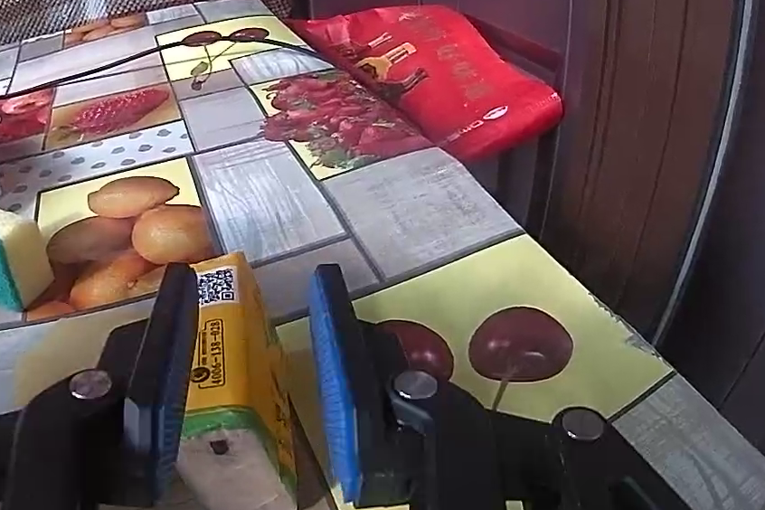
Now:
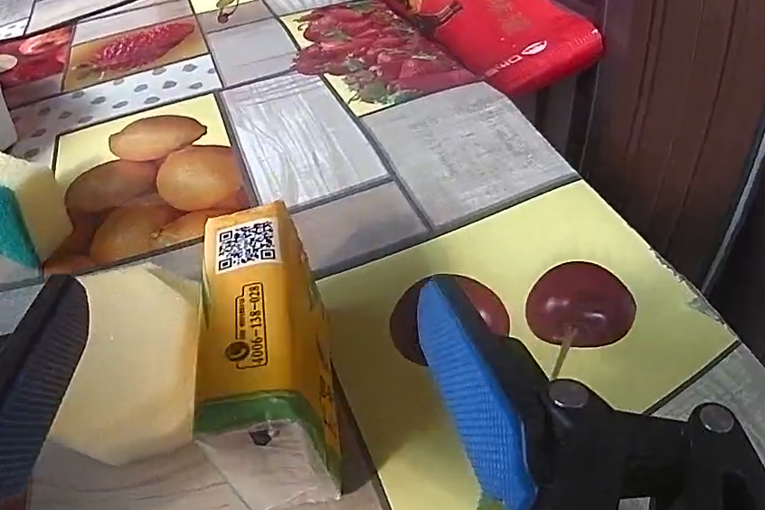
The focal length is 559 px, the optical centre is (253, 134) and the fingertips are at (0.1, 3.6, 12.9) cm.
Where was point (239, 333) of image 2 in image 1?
[201, 360]
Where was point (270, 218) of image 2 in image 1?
[231, 266]
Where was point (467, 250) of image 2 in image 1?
[416, 299]
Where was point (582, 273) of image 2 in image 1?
[523, 317]
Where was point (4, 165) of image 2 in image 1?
out of view
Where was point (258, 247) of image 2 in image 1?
[219, 290]
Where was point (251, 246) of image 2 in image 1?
[214, 289]
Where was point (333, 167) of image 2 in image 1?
[294, 226]
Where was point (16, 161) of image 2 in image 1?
[3, 213]
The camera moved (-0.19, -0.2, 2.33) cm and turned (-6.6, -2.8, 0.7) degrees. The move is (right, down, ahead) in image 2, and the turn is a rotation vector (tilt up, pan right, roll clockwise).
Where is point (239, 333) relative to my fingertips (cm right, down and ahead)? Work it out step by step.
Match in image 1: (201, 360)
Lens distortion: too large to triangulate
Estimated depth ≈ 12.0 cm
Right of the camera ≈ -0.3 cm
Down from the camera ≈ 4.5 cm
Offset = (right, down, depth) − fingertips = (-0.3, 4.5, 12.0) − (0.1, 3.6, 12.9) = (-0.4, 0.9, -0.9) cm
Is that point where the fingertips would close? yes
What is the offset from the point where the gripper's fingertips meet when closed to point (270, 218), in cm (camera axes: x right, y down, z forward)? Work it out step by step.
Match in image 1: (231, 266)
Lens distortion: too large to triangulate
Estimated depth ≈ 15.2 cm
Right of the camera = (x − centre x) × depth ÷ focal length = (270 − 253) × 15.2 ÷ 559 = 0.5 cm
Down from the camera = (y − centre y) × depth ÷ focal length = (218 − 134) × 15.2 ÷ 559 = 2.3 cm
Offset = (right, down, depth) − fingertips = (0.5, 2.3, 15.2) − (0.1, 3.6, 12.9) = (0.4, -1.3, 2.3) cm
Is that point where the fingertips would close? no
